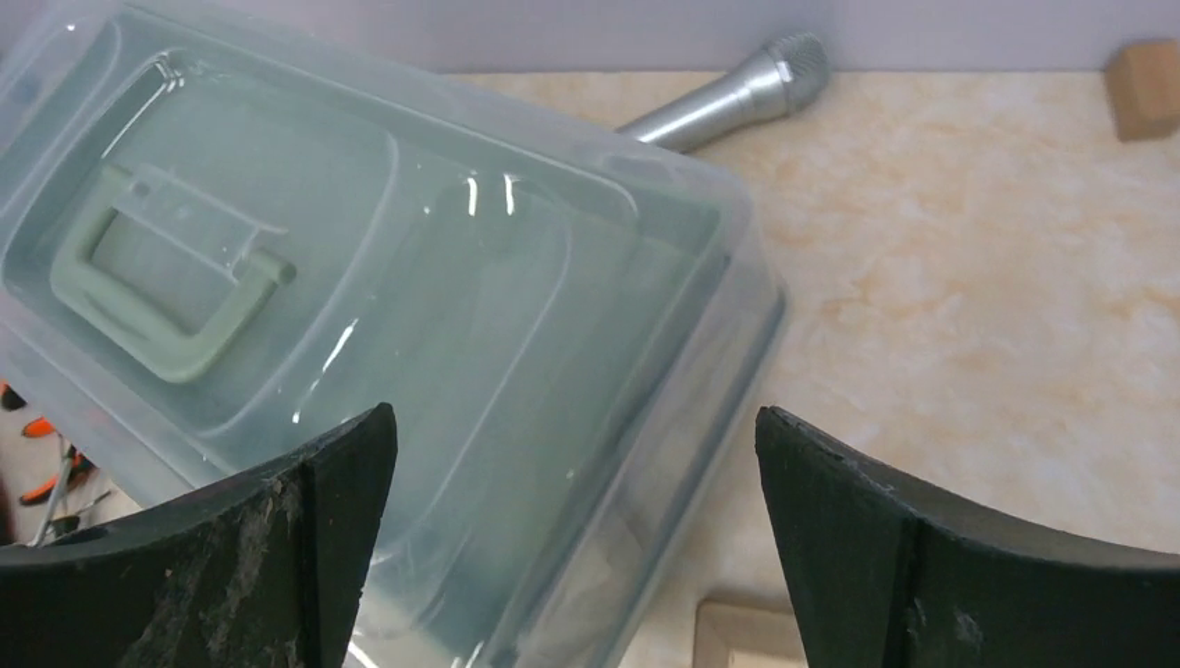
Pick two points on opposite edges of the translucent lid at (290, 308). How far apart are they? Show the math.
Physical size ≈ 17.8 cm
Endpoints: (196, 484), (416, 74)
Apparent size = √((416 − 196)² + (484 − 74)²) = 465 px
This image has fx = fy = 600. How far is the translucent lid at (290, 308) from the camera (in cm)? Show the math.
Depth = focal length × physical size / apparent size = 600 × 17.8 / 465 = 23.0 cm
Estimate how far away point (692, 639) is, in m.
0.335
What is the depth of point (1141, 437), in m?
0.307
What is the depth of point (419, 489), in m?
0.184
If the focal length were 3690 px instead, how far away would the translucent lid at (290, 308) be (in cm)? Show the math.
Depth = focal length × physical size / apparent size = 3690 × 17.8 / 465 = 141.3 cm
